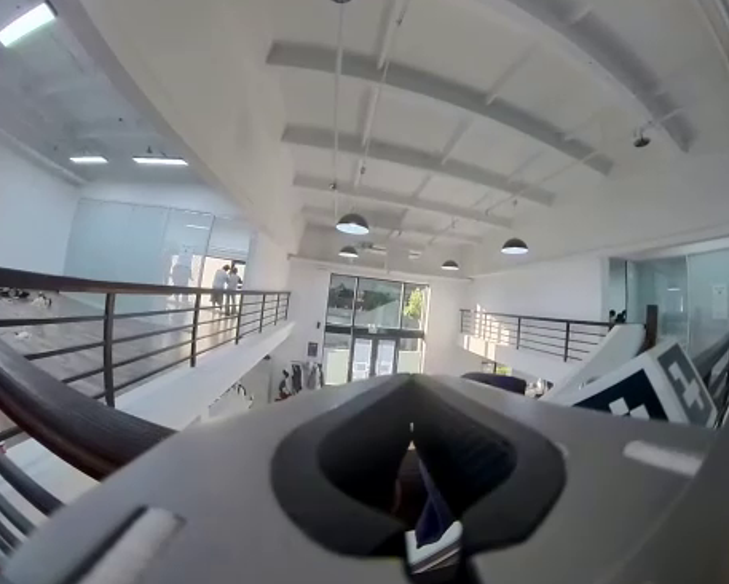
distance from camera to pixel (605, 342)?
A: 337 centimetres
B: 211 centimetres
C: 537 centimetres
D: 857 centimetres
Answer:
B
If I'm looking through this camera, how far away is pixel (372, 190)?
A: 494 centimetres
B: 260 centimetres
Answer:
A
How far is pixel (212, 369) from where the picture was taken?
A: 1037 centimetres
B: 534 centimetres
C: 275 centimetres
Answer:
C
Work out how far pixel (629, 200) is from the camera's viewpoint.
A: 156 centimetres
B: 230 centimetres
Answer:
B
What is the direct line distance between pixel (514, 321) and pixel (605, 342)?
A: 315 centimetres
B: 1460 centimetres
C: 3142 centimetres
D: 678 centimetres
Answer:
A
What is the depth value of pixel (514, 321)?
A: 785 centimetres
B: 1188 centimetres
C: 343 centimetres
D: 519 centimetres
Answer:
D
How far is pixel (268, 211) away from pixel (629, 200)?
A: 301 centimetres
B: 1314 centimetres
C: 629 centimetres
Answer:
C
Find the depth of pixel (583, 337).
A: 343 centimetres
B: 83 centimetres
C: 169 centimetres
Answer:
A
